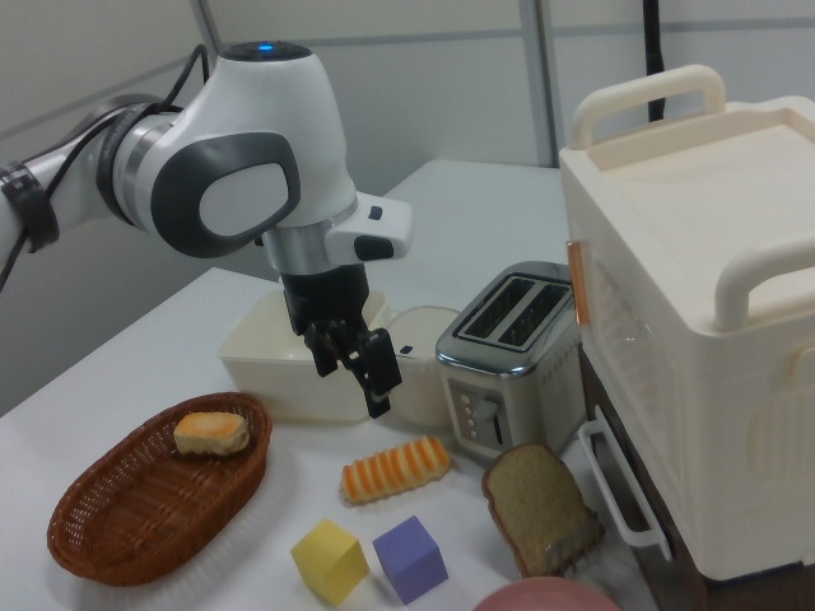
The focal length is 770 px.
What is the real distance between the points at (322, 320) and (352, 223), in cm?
9.8
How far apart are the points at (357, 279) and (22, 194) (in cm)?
26.9
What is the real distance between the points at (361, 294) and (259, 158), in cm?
18.0
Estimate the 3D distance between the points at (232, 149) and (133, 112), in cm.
11.0
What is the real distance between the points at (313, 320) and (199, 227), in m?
0.169
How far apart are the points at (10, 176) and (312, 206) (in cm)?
22.0
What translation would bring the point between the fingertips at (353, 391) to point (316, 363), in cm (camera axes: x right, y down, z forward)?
-3.9, -2.7, 1.5
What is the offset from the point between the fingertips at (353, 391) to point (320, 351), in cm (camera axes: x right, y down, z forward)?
-3.4, -3.9, 1.1
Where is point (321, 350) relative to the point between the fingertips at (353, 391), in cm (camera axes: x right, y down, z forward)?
-3.3, -4.0, 1.1
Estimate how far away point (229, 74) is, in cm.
55.2
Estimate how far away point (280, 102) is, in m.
0.559
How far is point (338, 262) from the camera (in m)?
0.642
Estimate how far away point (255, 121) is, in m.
0.553
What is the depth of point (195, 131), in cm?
53.7
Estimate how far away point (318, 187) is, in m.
0.607
